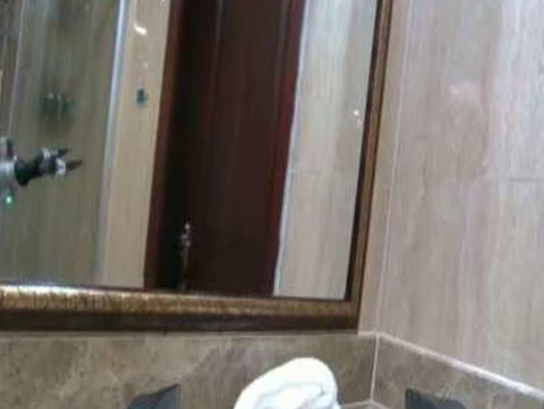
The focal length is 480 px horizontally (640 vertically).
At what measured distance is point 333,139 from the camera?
4.043 ft

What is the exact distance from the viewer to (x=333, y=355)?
0.971m

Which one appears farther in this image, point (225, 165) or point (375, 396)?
point (225, 165)

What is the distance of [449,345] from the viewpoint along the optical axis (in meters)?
0.951

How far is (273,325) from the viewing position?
859 mm

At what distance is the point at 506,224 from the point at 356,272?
29.8 cm

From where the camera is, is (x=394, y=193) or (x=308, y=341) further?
(x=394, y=193)

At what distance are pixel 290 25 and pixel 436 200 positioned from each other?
0.598 metres

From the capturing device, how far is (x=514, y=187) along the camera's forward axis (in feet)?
3.017

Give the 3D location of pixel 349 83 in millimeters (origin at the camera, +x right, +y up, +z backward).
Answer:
(195, 227, -1216)

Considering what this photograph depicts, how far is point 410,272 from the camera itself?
3.419ft

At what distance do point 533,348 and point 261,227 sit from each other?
0.731 m

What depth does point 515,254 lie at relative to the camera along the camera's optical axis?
0.897 meters

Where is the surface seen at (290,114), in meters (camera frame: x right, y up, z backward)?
(0.052, 0.187, -1.342)

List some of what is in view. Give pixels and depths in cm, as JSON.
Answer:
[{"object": "towel", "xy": [295, 400], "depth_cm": 73.8}]

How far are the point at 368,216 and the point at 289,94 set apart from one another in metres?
0.446

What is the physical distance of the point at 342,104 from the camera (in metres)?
1.228
